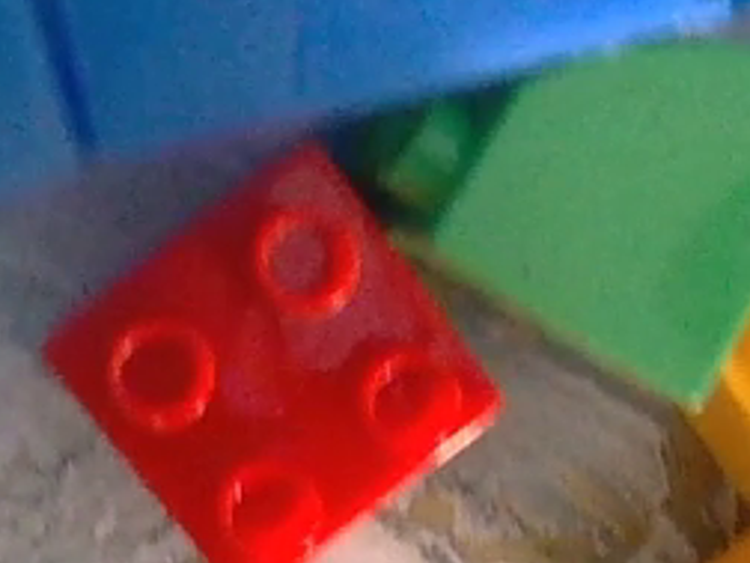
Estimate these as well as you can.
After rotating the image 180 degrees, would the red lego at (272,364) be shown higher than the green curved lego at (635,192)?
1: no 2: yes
2: yes

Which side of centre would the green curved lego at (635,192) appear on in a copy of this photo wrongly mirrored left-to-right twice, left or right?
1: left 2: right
2: right

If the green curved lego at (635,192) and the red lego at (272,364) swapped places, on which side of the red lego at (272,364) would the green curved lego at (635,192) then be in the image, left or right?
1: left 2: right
1: left

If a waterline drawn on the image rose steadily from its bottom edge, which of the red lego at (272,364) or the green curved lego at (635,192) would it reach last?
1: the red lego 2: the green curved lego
2: the green curved lego

